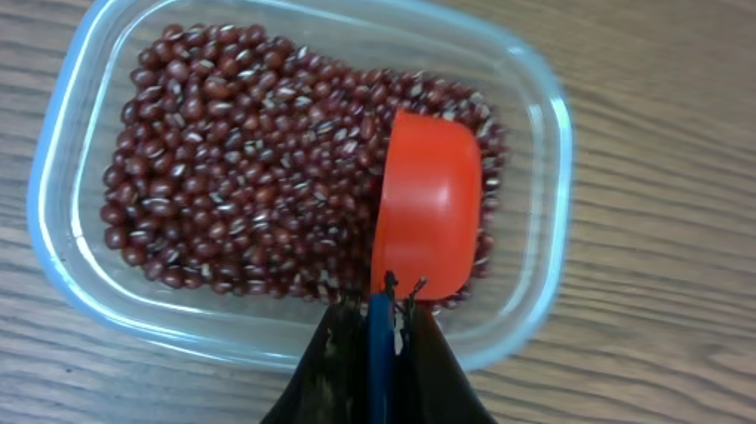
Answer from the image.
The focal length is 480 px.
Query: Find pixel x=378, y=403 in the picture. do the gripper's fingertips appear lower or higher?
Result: higher
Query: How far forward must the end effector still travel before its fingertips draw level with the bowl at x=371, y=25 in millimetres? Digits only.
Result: 95
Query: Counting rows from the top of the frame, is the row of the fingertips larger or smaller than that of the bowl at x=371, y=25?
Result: larger
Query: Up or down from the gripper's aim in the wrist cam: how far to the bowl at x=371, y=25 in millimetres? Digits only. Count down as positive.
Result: -43
